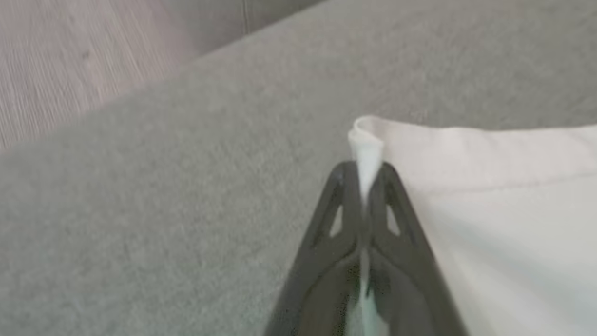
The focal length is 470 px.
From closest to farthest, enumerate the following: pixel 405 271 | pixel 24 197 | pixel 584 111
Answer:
pixel 405 271
pixel 584 111
pixel 24 197

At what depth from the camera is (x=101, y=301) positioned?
0.138 metres

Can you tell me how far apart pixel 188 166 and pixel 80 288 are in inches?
1.81

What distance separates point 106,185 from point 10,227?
32 millimetres

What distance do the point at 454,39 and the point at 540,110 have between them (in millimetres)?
43

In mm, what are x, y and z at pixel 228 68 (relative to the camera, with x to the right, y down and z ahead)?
(-26, -39, 182)

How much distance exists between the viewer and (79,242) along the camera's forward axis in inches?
5.90

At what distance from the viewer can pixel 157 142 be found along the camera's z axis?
16.7cm

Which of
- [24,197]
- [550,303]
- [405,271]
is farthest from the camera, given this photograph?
[24,197]

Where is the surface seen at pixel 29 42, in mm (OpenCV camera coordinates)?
(-369, -175, 679)

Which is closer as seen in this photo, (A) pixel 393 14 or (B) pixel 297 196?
(B) pixel 297 196

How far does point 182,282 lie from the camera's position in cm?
13.6

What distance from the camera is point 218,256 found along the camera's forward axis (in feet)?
0.453

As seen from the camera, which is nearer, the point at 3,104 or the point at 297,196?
the point at 297,196

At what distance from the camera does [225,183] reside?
15.0cm

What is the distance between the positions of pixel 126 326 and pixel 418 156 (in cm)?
9.3

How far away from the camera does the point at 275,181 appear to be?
5.78 inches

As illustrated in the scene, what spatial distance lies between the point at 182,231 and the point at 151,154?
3.4 centimetres

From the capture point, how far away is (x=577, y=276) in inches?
4.37

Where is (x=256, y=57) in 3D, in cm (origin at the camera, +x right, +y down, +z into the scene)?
(-1.6, -4.3, 18.2)

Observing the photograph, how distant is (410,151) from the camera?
0.136 metres
